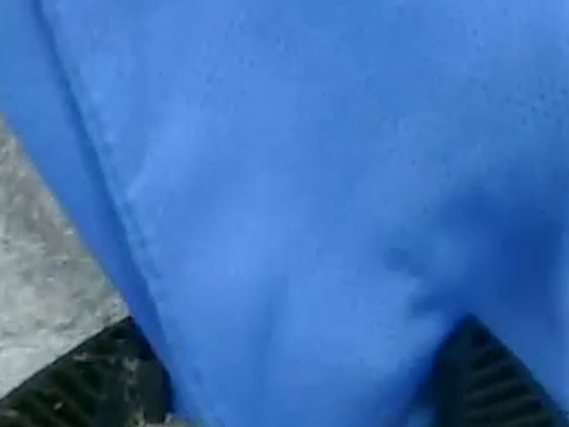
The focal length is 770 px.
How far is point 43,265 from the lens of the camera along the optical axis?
0.11 meters

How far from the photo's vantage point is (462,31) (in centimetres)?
11.5

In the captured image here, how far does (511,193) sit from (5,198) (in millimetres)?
76

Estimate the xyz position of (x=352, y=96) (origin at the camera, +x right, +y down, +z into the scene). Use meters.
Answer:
(0.010, -0.017, 0.113)

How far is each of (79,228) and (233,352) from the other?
0.03m

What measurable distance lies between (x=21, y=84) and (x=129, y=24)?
1.6 centimetres

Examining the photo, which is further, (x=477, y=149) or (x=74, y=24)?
(x=477, y=149)

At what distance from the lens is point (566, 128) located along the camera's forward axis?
0.12 meters

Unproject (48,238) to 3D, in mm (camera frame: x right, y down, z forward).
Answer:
(-35, 4, 112)

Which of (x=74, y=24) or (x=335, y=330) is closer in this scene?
(x=74, y=24)

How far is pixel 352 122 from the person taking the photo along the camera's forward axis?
0.12 meters

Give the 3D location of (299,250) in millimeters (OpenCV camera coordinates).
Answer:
(2, 6, 117)

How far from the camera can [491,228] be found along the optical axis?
0.412ft

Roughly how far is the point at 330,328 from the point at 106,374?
0.04 meters

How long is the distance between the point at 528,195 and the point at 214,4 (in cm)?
5.7

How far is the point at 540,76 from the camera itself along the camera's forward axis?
121 mm

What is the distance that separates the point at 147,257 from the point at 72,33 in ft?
0.10

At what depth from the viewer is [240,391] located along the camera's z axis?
0.387ft

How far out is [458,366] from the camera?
0.11 metres

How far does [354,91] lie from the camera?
11.3 cm
